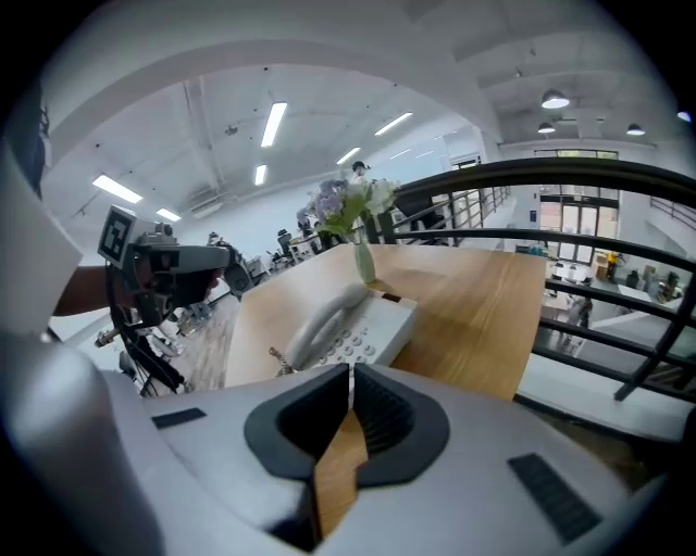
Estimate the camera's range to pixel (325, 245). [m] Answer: 2.92 m
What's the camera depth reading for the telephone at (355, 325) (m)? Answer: 0.27 m
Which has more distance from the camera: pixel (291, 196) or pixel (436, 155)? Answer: pixel (291, 196)
